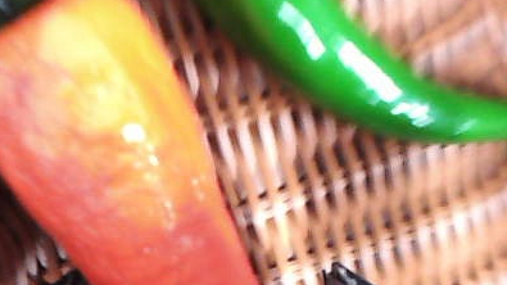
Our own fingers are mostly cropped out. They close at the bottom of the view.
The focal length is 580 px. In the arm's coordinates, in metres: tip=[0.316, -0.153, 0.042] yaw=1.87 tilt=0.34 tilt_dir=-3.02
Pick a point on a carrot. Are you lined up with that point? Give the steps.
Carrot: pixel (137, 230)
Spot straight below the gripper: (204, 265)
Error right in the picture ≈ -0.015 m
Error up in the picture ≈ 0.015 m
Picture right, in the arm's axes = (cos(yaw), sin(yaw)) = (cos(1.87), sin(1.87)) = (-0.295, 0.956)
Picture up, in the arm's axes = (-sin(yaw), cos(yaw)) = (-0.956, -0.295)
Move = error right * picture right + error up * picture up = -0.015 * (-0.295, 0.956) + 0.015 * (-0.956, -0.295) = (-0.010, -0.019) m
Goal = tip + move = (0.316, -0.153) + (-0.010, -0.019) = (0.306, -0.172) m
Length of the move = sqrt((-0.010)^2 + (-0.019)^2) = 0.021 m
Lined up (within 0.02 m)? 0.021 >= 0.02, so no
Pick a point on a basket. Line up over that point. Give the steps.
Basket: pixel (406, 206)
Spot straight below the gripper: (204, 265)
Error right in the picture ≈ 0.055 m
Error up in the picture ≈ 0.015 m
Picture right, in the arm's axes = (cos(yaw), sin(yaw)) = (cos(1.87), sin(1.87)) = (-0.295, 0.956)
Picture up, in the arm's axes = (-sin(yaw), cos(yaw)) = (-0.956, -0.295)
Move = error right * picture right + error up * picture up = 0.055 * (-0.295, 0.956) + 0.015 * (-0.956, -0.295) = (-0.031, 0.048) m
Goal = tip + move = (0.316, -0.153) + (-0.031, 0.048) = (0.285, -0.105) m
Length of the move = sqrt((-0.031)^2 + 0.048^2) = 0.057 m
Lined up before moving (within 0.02 m)? 0.057 >= 0.02, so no
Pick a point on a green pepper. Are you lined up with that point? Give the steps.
Green pepper: pixel (303, 26)
Spot straight below the gripper: (204, 265)
Error right in the picture ≈ 0.021 m
Error up in the picture ≈ 0.057 m
Picture right, in the arm's axes = (cos(yaw), sin(yaw)) = (cos(1.87), sin(1.87)) = (-0.295, 0.956)
Picture up, in the arm's axes = (-sin(yaw), cos(yaw)) = (-0.956, -0.295)
Move = error right * picture right + error up * picture up = 0.021 * (-0.295, 0.956) + 0.057 * (-0.956, -0.295) = (-0.061, 0.003) m
Goal = tip + move = (0.316, -0.153) + (-0.061, 0.003) = (0.255, -0.150) m
Length of the move = sqrt((-0.061)^2 + 0.003^2) = 0.061 m
Lined up (within 0.02 m)? 0.061 >= 0.02, so no
